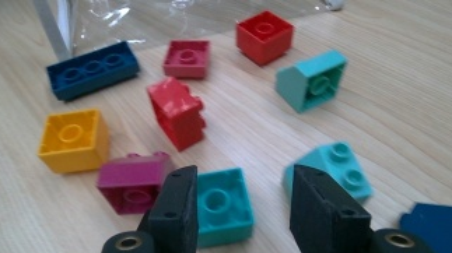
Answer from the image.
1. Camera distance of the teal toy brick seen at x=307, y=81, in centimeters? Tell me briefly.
The camera is separated from the teal toy brick seen at x=307, y=81 by 18.2 centimeters.
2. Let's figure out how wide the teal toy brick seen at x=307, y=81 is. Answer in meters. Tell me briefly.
Edge to edge, the teal toy brick seen at x=307, y=81 spans 0.042 meters.
